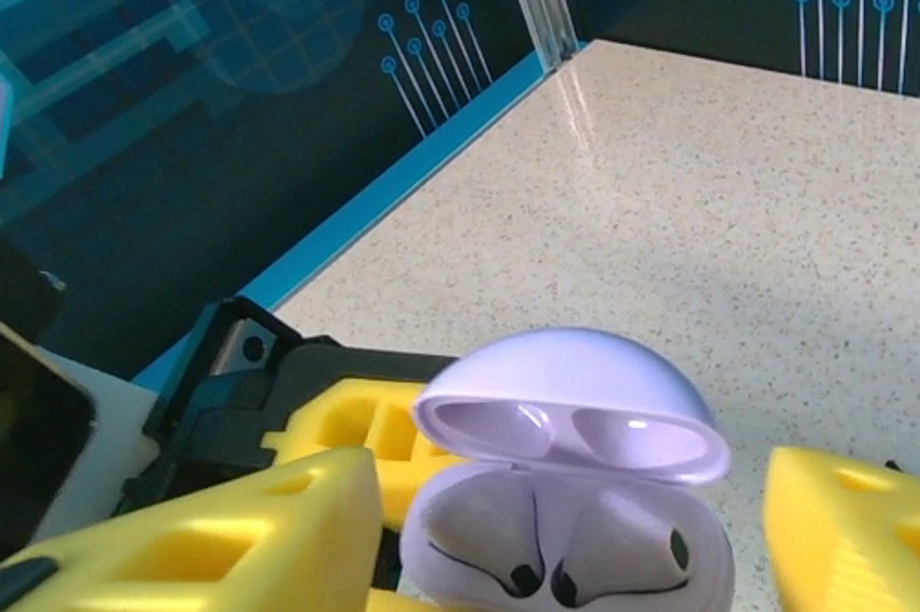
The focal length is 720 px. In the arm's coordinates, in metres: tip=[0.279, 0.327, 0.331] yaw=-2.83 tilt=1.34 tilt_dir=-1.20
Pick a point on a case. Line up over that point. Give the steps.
Case: pixel (576, 576)
Going straight down, the gripper lands at: (589, 521)
Offset right in the image ≈ -0.003 m
Offset up in the image ≈ -0.005 m
Image right, in the arm's axes = (cos(yaw), sin(yaw)) = (cos(-2.83), sin(-2.83)) = (-0.952, -0.307)
Image up, in the arm's axes = (-sin(yaw), cos(yaw)) = (0.307, -0.952)
Move = offset right × image right + offset up × image up = -0.003 × (-0.952, -0.307) + (-0.005) × (0.307, -0.952) = (0.001, 0.006) m
Target = tip + move = (0.279, 0.327) + (0.001, 0.006) = (0.280, 0.333) m
Length of the move = √(0.001² + 0.006²) = 0.006 m
Lined up before moving (within 0.02 m)? 0.006 < 0.02, so yes
